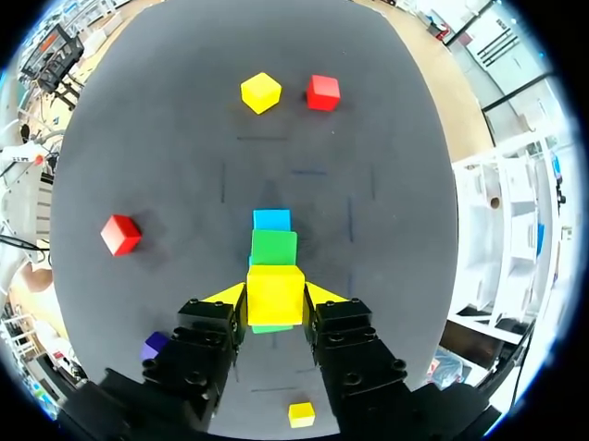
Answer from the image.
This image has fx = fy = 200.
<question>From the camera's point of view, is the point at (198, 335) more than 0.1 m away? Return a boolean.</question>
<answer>false</answer>
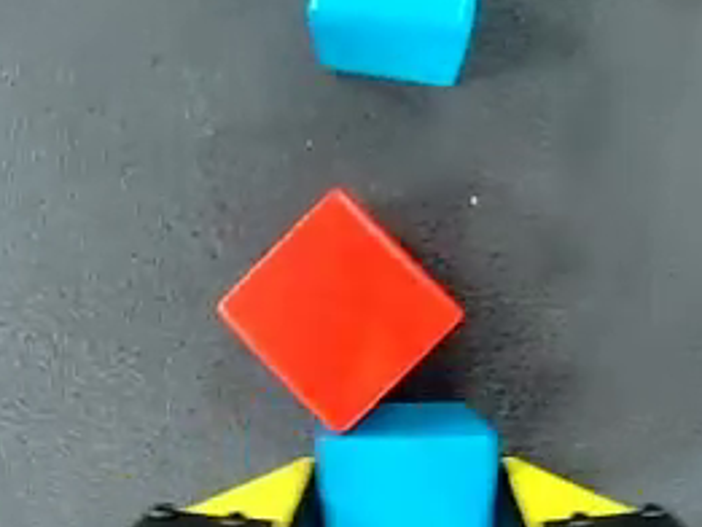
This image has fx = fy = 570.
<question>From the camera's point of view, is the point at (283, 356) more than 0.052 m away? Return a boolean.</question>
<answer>true</answer>
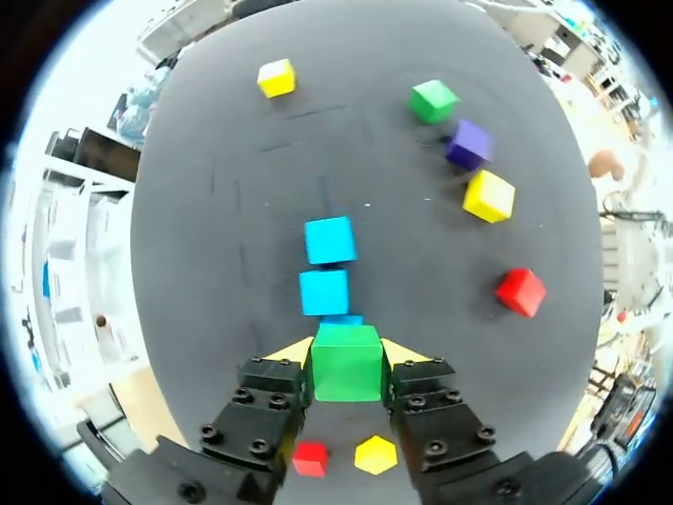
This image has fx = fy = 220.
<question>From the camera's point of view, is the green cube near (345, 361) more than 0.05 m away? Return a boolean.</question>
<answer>true</answer>
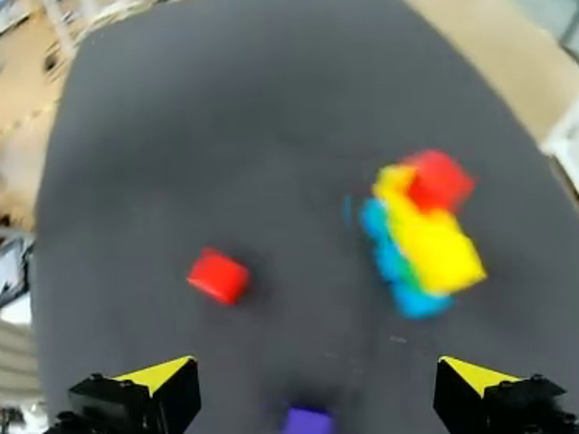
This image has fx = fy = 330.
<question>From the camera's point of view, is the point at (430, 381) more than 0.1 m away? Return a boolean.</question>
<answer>true</answer>
